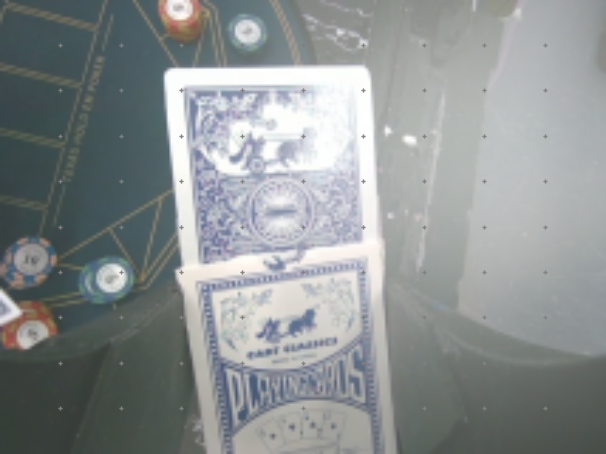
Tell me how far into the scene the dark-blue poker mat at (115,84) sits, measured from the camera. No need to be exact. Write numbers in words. Fifteen inches.
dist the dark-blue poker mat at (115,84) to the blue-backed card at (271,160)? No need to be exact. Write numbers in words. Thirteen inches.
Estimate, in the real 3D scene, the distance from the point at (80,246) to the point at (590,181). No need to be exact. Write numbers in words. Twenty-three inches.
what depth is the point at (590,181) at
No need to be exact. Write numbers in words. Eighteen inches.
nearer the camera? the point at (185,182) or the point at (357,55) The point at (185,182).
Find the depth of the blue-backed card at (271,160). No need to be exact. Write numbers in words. Four inches.
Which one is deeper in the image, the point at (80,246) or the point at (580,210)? The point at (580,210).
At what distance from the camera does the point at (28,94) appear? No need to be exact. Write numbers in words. Fourteen inches.
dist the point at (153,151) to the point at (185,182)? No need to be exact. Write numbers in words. Twelve inches.
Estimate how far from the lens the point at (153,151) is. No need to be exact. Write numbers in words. Fifteen inches.
